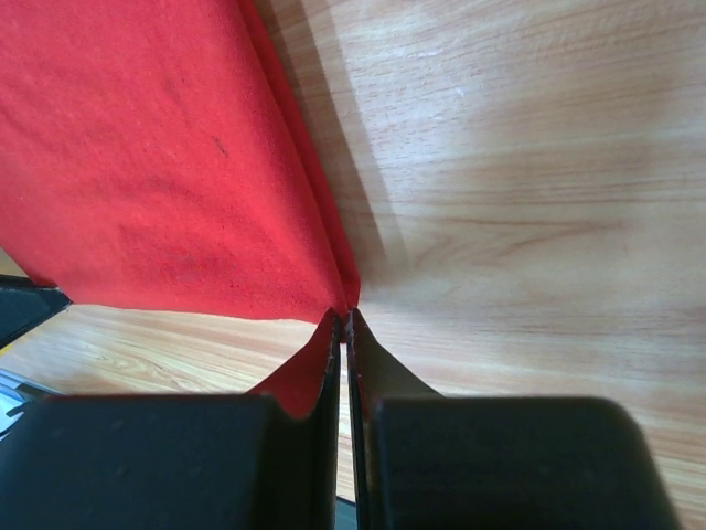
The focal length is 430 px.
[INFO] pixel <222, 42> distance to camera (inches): 4.4
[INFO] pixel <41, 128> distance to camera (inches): 6.7
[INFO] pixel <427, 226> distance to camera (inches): 5.0
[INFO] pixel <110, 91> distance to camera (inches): 5.5
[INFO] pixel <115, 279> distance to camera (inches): 8.4
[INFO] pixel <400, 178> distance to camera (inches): 4.8
